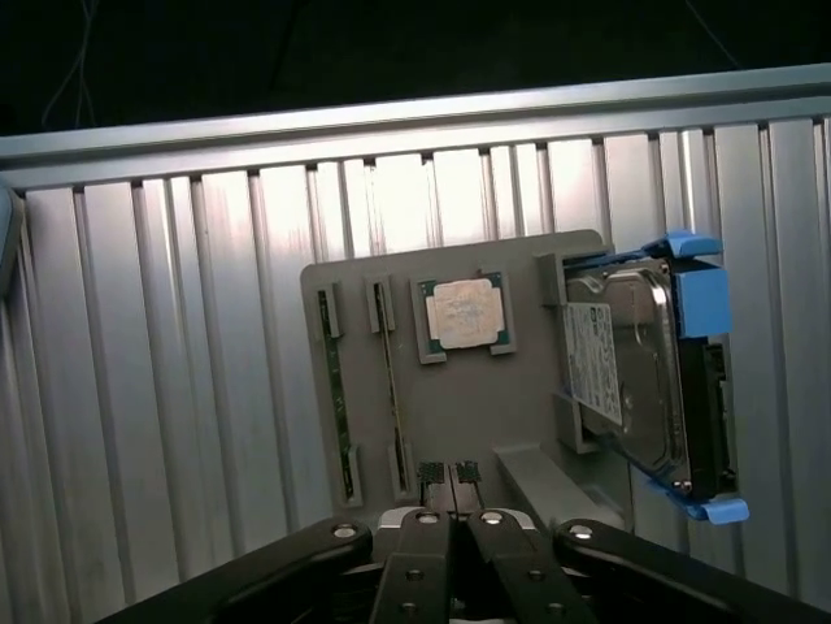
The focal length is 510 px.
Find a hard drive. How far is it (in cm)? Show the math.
Position in the image: (644, 382)
Edges: (635, 260), (658, 481)
Apparent span = √((658 − 635)² + (481 − 260)²) = 222 px
Physical span ≈ 10.0 cm
Depth = focal length × physical span ÷ apparent span = 510 × 10.0 ÷ 222 = 23.0 cm
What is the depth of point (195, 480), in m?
0.355
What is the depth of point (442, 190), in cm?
35.4
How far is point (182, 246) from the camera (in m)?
0.350
